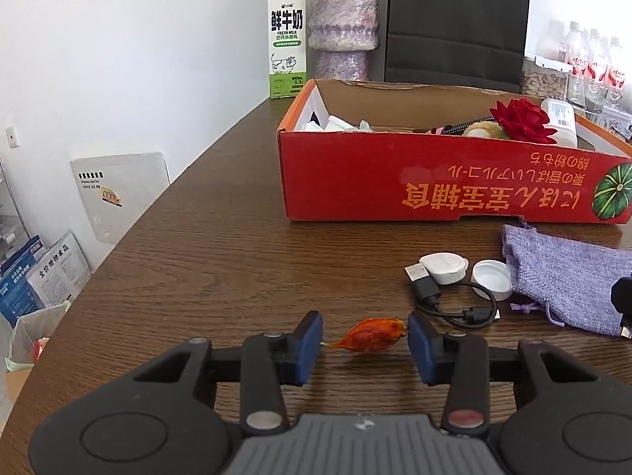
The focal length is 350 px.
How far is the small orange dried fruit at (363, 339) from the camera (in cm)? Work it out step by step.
Actual size: about 1.6 cm
Edge pixels: (363, 319), (364, 352)
Apparent size = sqrt((364 - 363)^2 + (352 - 319)^2) = 33 px
Distance from the camera = focal length * actual size / apparent size = 350 * 1.6 / 33 = 17.0 cm
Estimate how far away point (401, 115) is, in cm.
43.7
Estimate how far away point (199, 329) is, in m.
0.175
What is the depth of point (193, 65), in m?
0.672
